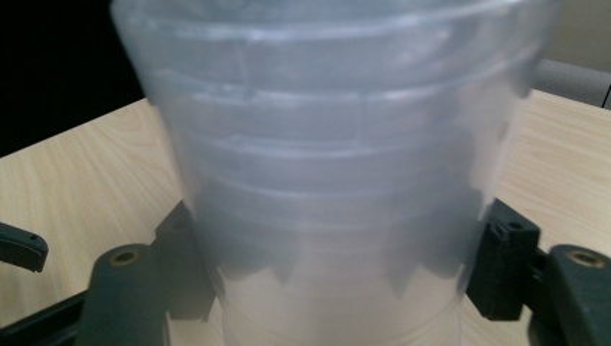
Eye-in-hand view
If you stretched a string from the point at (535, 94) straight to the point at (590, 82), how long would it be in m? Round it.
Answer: 1.36 meters
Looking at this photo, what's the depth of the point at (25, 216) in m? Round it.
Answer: 0.28 meters
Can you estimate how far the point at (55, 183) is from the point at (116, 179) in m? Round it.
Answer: 0.06 meters
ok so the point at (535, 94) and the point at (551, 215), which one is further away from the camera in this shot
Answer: the point at (535, 94)
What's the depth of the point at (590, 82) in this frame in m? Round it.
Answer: 1.29 meters
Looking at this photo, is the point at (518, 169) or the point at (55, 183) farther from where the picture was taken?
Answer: the point at (55, 183)
